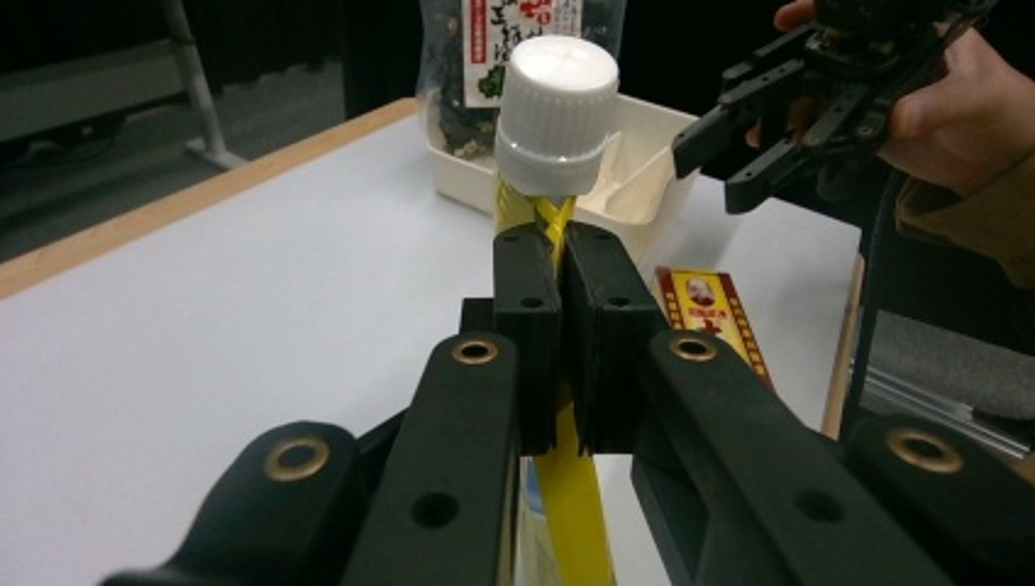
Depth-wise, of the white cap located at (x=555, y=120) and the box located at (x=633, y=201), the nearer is the white cap.
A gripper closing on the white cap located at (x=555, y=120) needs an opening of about two centimetres.
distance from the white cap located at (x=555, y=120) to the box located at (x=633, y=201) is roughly thirty-six centimetres
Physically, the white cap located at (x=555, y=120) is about three centimetres in length.
